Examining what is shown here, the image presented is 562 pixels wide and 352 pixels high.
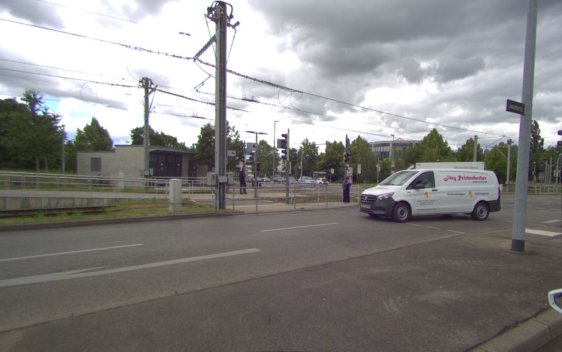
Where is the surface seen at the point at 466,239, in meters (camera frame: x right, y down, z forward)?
(4.01, 1.29, 6.31)

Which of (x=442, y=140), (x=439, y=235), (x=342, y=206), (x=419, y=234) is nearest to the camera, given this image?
(x=439, y=235)

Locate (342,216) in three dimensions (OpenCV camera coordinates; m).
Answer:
(2.14, 1.35, 10.48)

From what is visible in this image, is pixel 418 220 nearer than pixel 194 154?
Yes

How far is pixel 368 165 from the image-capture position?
6411 centimetres

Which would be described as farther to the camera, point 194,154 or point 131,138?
point 131,138

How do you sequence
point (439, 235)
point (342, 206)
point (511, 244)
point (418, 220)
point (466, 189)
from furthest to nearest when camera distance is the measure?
point (342, 206), point (466, 189), point (418, 220), point (439, 235), point (511, 244)

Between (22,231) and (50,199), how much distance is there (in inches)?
298

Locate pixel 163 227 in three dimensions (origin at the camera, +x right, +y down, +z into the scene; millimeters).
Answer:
(-3269, 1289, 7864)

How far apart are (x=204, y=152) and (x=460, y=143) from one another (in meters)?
63.1

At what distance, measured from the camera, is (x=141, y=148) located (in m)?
27.4

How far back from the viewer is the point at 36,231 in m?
7.10

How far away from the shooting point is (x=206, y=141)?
3219 cm

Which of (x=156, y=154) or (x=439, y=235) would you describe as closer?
(x=439, y=235)

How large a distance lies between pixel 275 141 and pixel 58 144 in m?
22.7

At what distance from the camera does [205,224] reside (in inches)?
327

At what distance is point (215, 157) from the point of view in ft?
38.2

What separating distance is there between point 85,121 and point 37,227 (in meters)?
41.2

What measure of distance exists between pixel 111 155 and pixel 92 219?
75.6 feet

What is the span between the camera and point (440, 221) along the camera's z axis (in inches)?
385

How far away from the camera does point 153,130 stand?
168 ft

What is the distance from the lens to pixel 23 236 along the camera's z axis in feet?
21.5

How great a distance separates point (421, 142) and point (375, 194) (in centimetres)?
6407
